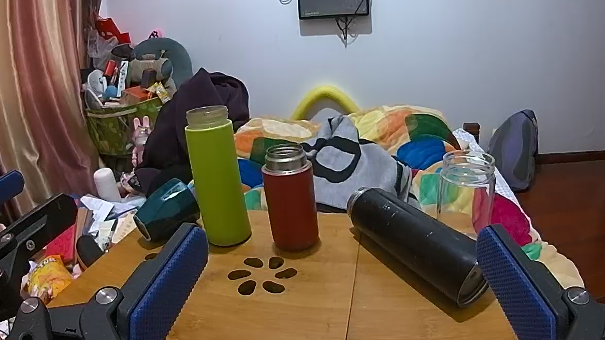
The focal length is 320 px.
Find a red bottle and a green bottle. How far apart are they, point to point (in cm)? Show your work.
Red bottle: at (287, 171), depth ≈ 35.1 cm
Green bottle: at (210, 134), depth ≈ 34.9 cm
Difference across the image ≈ 10.1 cm
Depth difference = 35.1 - 34.9 = 0.2 cm
Total distance = √(difference across the image² + depth difference²) = √(10.1² + 0.2²) = 10.1 cm
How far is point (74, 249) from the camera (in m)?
0.60
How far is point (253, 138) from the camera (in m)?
0.99
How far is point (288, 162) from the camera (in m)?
0.35
